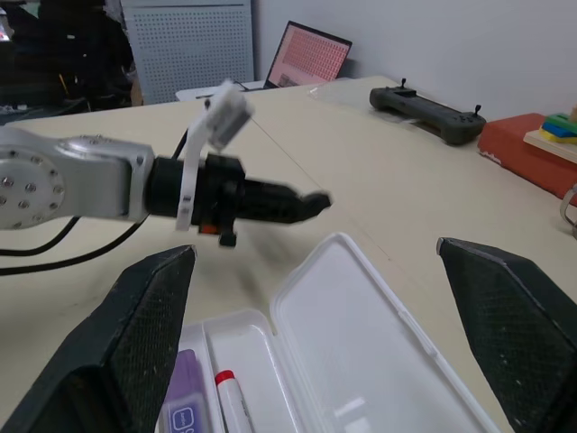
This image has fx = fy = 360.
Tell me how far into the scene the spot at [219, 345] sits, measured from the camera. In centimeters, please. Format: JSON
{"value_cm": 29.8}
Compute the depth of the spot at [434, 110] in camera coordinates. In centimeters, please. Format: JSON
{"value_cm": 67.1}
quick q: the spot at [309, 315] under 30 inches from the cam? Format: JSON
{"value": true}
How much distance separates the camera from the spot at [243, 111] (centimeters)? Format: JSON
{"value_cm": 24.9}
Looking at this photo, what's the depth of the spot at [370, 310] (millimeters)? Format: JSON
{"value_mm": 228}
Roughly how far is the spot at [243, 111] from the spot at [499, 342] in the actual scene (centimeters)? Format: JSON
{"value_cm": 21.4}
